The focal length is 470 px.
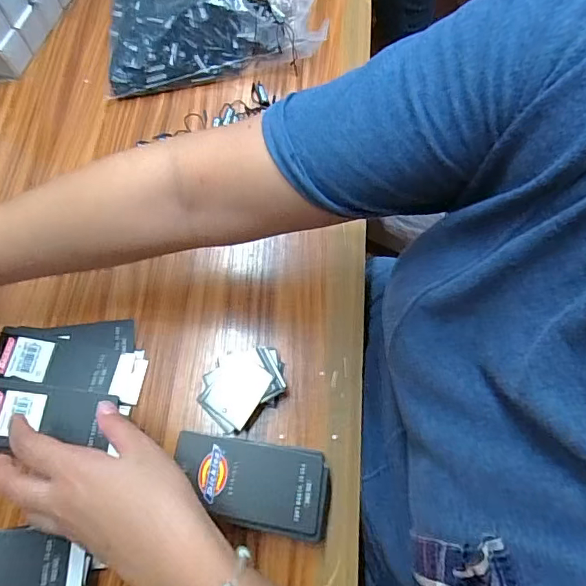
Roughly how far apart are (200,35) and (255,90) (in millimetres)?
89

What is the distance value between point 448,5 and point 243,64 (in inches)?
65.42

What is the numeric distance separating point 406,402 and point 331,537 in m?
0.16

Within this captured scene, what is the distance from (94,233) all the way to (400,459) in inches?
10.51

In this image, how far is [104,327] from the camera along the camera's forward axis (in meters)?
0.42

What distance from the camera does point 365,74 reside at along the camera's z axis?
0.23m

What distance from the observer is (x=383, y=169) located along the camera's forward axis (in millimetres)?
231

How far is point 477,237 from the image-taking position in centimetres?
24.4

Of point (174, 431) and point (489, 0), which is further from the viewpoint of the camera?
point (174, 431)

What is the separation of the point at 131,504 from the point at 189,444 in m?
0.09

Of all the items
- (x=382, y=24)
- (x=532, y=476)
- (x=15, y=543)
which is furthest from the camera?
(x=382, y=24)

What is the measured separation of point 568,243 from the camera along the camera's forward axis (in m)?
0.20

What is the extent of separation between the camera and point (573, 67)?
16.8 cm

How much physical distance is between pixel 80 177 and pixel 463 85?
0.23m

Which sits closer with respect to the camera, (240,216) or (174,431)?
(240,216)

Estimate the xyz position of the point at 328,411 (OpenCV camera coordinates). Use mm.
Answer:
(28, 97, 417)

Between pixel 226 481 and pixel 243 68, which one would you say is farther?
pixel 243 68

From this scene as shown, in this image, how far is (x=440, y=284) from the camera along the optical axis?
0.26m

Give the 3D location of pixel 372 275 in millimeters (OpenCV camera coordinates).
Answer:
(76, -20, 465)

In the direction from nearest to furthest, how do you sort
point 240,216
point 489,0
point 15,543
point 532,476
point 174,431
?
1. point 489,0
2. point 532,476
3. point 240,216
4. point 15,543
5. point 174,431

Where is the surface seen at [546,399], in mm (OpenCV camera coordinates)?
(101, 41, 205)

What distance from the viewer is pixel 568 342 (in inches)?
7.82

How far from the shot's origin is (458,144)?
0.21m
